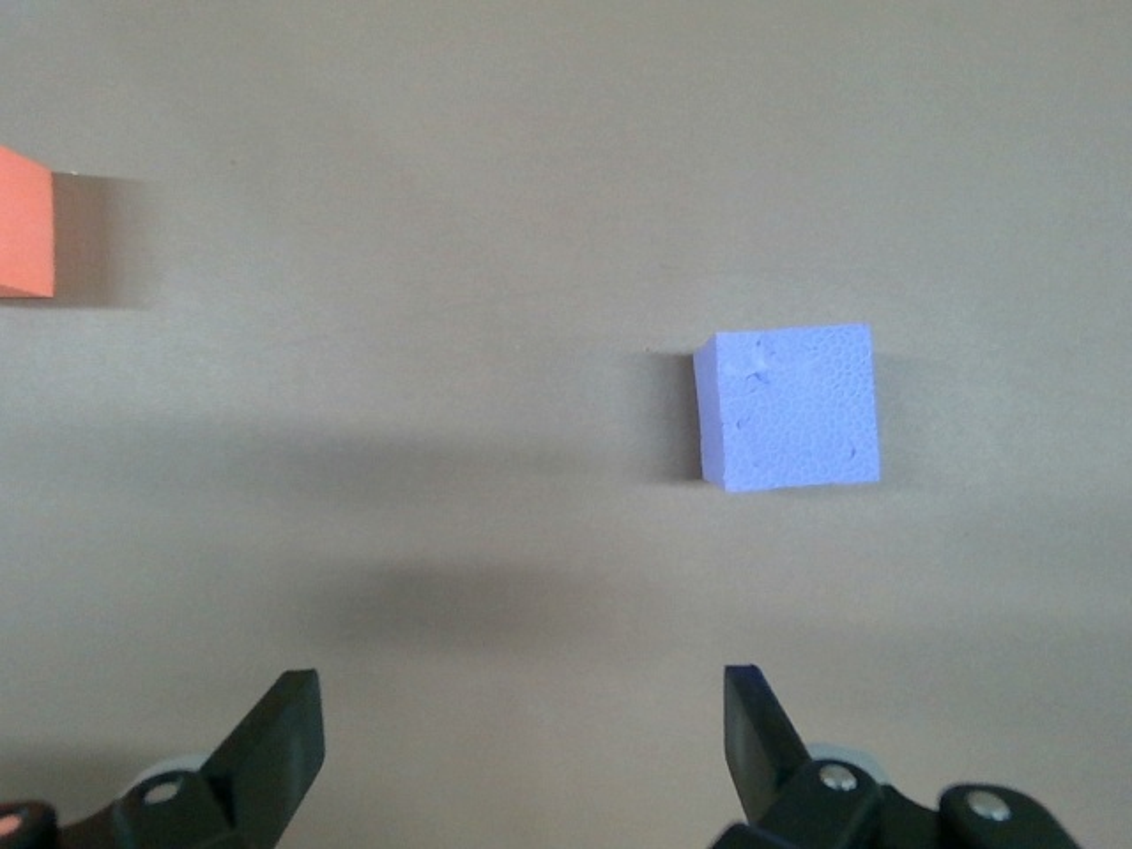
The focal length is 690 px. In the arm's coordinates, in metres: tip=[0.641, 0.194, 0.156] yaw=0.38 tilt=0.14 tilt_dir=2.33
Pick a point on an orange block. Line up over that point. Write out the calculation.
Orange block: at (29, 243)
Going straight down, the gripper lands at: (562, 559)
Error right in the picture: about -0.252 m
Error up in the picture: about 0.153 m
Picture right, in the arm's axes = (cos(yaw), sin(yaw)) = (cos(0.38), sin(0.38)) = (0.929, 0.371)
Picture up, in the arm's axes = (-sin(yaw), cos(yaw)) = (-0.371, 0.929)
Move = error right * picture right + error up * picture up = -0.252 * (0.929, 0.371) + 0.153 * (-0.371, 0.929) = (-0.291, 0.049) m
Goal = tip + move = (0.641, 0.194) + (-0.291, 0.049) = (0.350, 0.243) m
Length of the move = sqrt((-0.291)^2 + 0.049^2) = 0.295 m
Already lined up (within 0.02 m)? 0.295 >= 0.02, so no
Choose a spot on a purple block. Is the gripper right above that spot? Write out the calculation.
Purple block: at (787, 398)
Going straight down, the gripper lands at: (562, 559)
Error right in the picture: about 0.089 m
Error up in the picture: about 0.072 m
Picture right, in the arm's axes = (cos(yaw), sin(yaw)) = (cos(0.38), sin(0.38)) = (0.929, 0.371)
Picture up, in the arm's axes = (-sin(yaw), cos(yaw)) = (-0.371, 0.929)
Move = error right * picture right + error up * picture up = 0.089 * (0.929, 0.371) + 0.072 * (-0.371, 0.929) = (0.056, 0.100) m
Goal = tip + move = (0.641, 0.194) + (0.056, 0.100) = (0.697, 0.294) m
Length of the move = sqrt(0.056^2 + 0.100^2) = 0.115 m
Lined up (within 0.02 m)? 0.115 >= 0.02, so no
